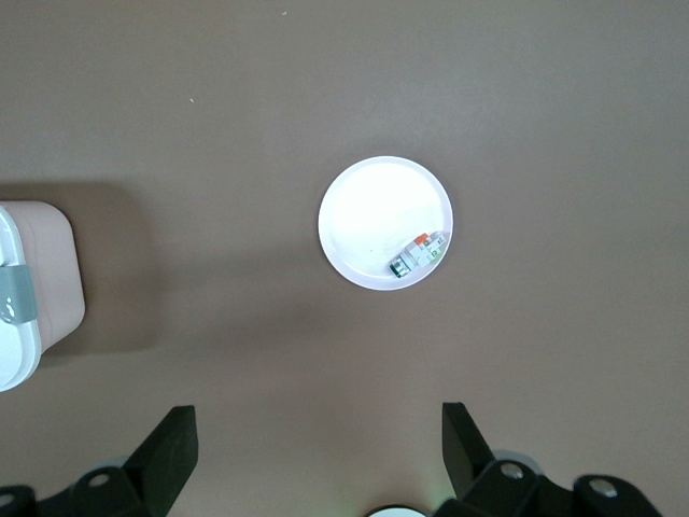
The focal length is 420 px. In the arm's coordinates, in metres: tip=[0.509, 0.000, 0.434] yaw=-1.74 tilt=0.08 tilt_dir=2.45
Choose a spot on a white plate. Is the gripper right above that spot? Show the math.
White plate: at (385, 201)
Going straight down, the gripper lands at: (348, 245)
Offset right in the picture ≈ 0.052 m
Offset up in the picture ≈ 0.061 m
Picture right, in the arm's axes = (cos(yaw), sin(yaw)) = (cos(-1.74), sin(-1.74)) = (-0.168, -0.986)
Picture up, in the arm's axes = (-sin(yaw), cos(yaw)) = (0.986, -0.168)
Move = offset right · picture right + offset up · picture up = 0.052 · (-0.168, -0.986) + 0.061 · (0.986, -0.168) = (0.051, -0.062) m
New position = tip + move = (0.509, 0.000) + (0.051, -0.062) = (0.560, -0.062) m
Distance to move = √(0.051² + (-0.062)²) = 0.080 m
Lined up (within 0.02 m)? 0.080 ≥ 0.02, so no
